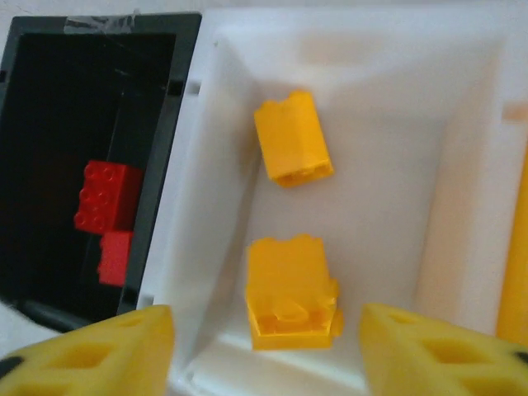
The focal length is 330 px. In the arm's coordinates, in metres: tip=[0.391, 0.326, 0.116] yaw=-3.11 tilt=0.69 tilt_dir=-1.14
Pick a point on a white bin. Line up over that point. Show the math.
White bin: at (462, 165)
Spot straight below the gripper: (300, 299)
Gap right in the picture ≈ 0.065 m
Gap up in the picture ≈ 0.051 m
Picture right, in the arm's axes = (cos(yaw), sin(yaw)) = (cos(-3.11), sin(-3.11)) = (-1.000, -0.032)
Picture up, in the arm's axes = (-sin(yaw), cos(yaw)) = (0.032, -1.000)
Move = gap right × picture right + gap up × picture up = 0.065 × (-1.000, -0.032) + 0.051 × (0.032, -1.000) = (-0.063, -0.053) m
Goal = tip + move = (0.391, 0.326) + (-0.063, -0.053) = (0.328, 0.273) m
Length of the move = √((-0.063)² + (-0.053)²) = 0.082 m
Lined up before moving (within 0.02 m)? 0.082 ≥ 0.02, so no
